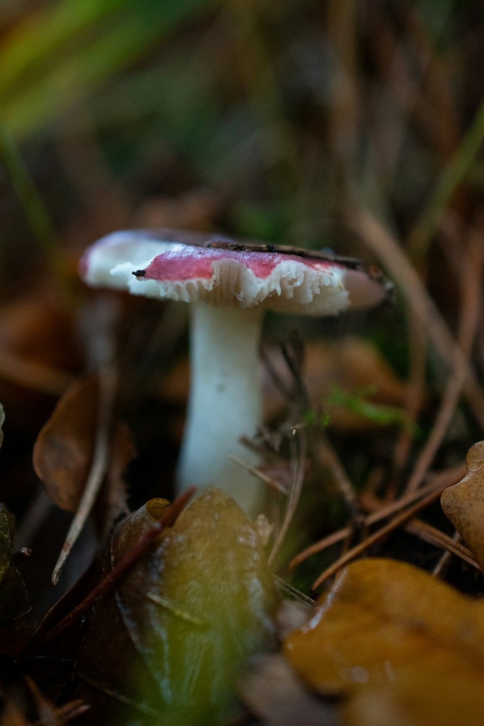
(1) Estimate the camera's range to the mushroom cap.
Solution: 10.2 centimetres
(2) If I'm looking through this camera, how far away is the white mushroom stem at <222, 403>?
Solution: 12.8 centimetres
(3) Check whether the width of the russula mushroom at <224, 330> is under 8.3 centimetres. True or false?
Solution: True
(4) please estimate depth for the dry plant stem at <96, 463>
Solution: 12.5 centimetres
